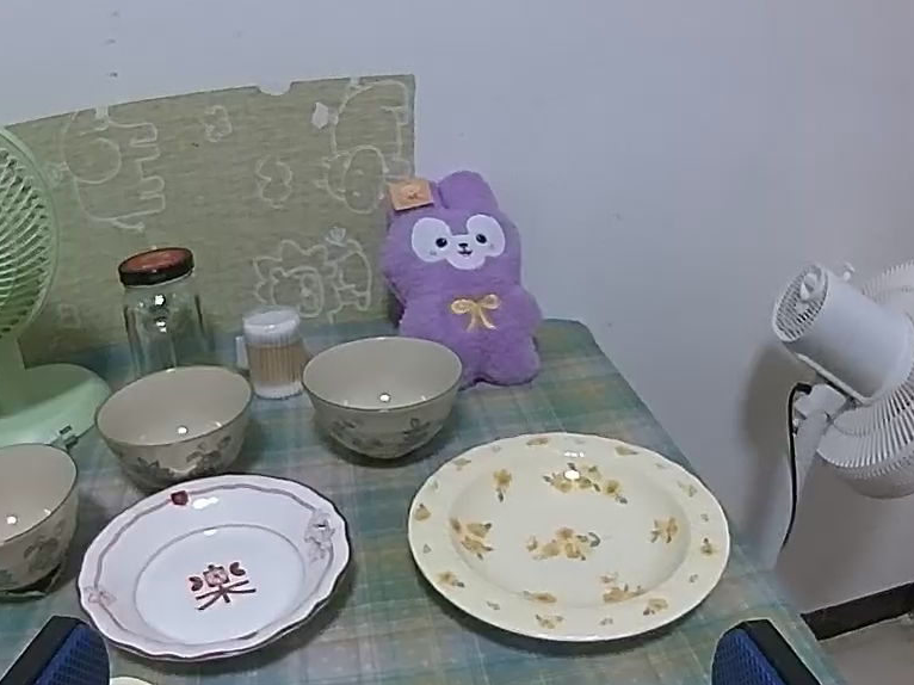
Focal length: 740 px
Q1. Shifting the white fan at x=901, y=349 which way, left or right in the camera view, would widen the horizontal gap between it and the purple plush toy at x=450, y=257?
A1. right

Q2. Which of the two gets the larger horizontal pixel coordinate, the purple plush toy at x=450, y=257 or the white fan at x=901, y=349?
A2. the white fan

